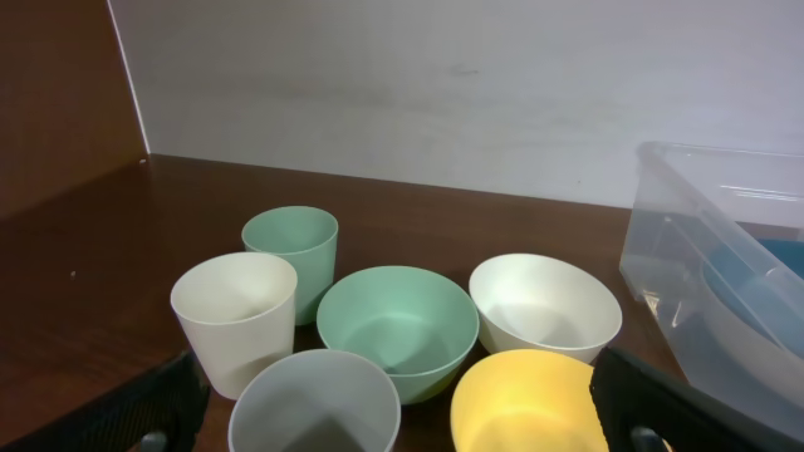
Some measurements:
> Measure the gap from the fingertips to the green cup at [292, 232].
Something like 29.7 cm.
> Measure the gap from the fingertips to the grey cup at [317, 406].
Something like 15.9 cm.
> Measure the gap from the fingertips to the container at [712, 258].
Something like 28.6 cm.
